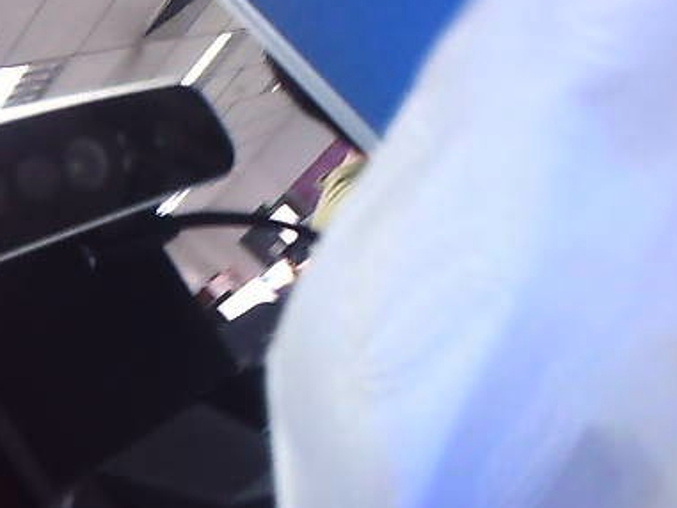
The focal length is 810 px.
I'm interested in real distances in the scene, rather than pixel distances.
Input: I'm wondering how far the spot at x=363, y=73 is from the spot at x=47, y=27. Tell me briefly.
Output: Looks like 405.5 cm.
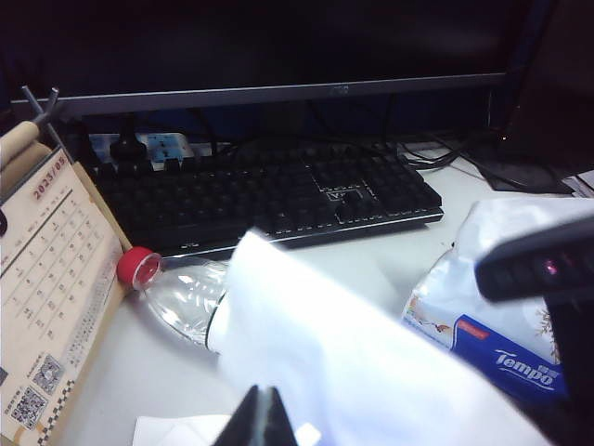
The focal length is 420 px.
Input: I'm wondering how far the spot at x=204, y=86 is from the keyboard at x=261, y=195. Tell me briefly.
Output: Looks like 12.3 cm.
